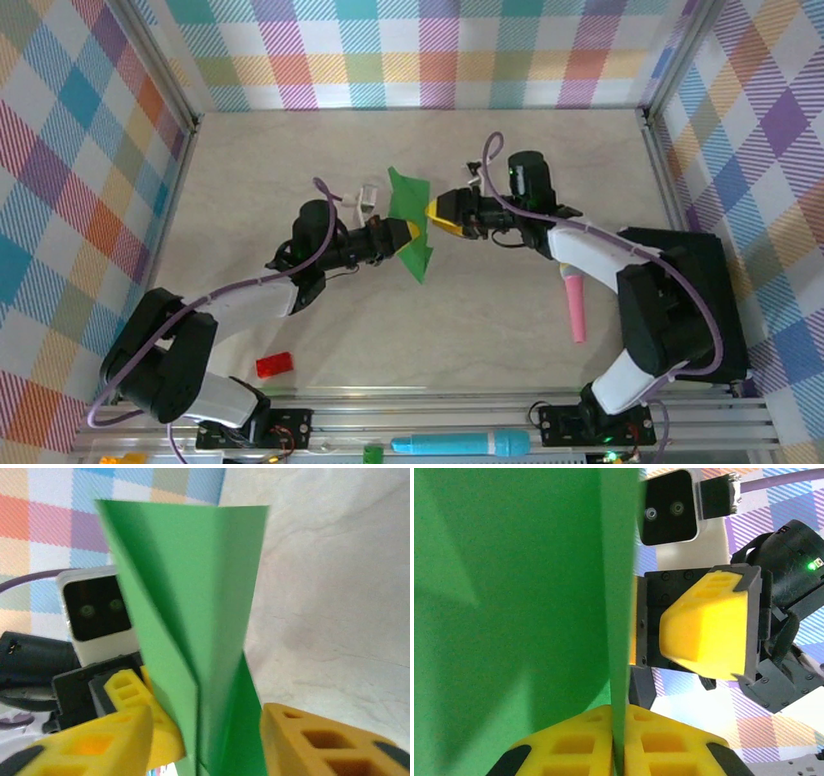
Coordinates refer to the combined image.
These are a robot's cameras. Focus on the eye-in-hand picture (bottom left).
to get to the folded paper at 192,590, which way does the gripper go and how far on each axis
Measure in millimetres. Don't use digits.

four millimetres to the left / forty-eight millimetres up / five millimetres forward

